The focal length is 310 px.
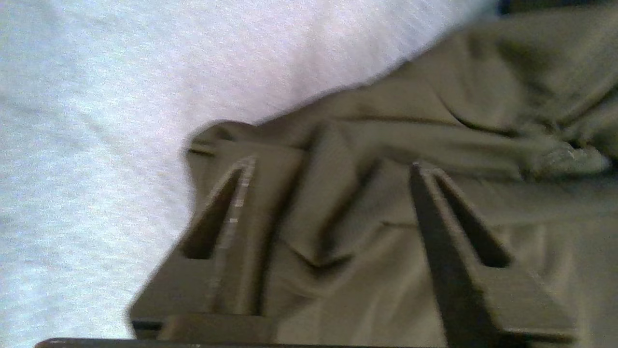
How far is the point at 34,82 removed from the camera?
6.40 inches

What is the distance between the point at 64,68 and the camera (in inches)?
6.53

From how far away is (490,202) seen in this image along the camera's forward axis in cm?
20.5

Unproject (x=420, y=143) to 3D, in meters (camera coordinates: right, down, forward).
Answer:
(0.067, -0.022, 0.189)

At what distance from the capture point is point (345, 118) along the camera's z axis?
17.5 cm

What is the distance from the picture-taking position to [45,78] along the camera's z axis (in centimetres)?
16.4

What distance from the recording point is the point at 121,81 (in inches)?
6.82

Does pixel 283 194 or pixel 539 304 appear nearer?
pixel 539 304

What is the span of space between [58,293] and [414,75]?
0.235 meters

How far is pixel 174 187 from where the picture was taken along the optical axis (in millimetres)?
188

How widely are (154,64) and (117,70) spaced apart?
0.020 metres

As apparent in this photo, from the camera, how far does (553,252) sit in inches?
9.25

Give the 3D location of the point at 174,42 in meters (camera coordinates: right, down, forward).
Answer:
(-0.077, -0.078, 0.177)

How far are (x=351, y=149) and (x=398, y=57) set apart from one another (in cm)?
9.9

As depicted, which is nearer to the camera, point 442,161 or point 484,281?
point 484,281

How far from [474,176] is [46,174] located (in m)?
0.254

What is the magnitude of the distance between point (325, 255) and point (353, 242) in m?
0.016

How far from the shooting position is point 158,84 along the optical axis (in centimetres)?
17.8

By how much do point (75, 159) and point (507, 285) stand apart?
8.09 inches

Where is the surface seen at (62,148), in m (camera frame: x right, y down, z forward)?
(-0.135, -0.017, 0.170)

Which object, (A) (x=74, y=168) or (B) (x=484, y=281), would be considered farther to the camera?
(A) (x=74, y=168)
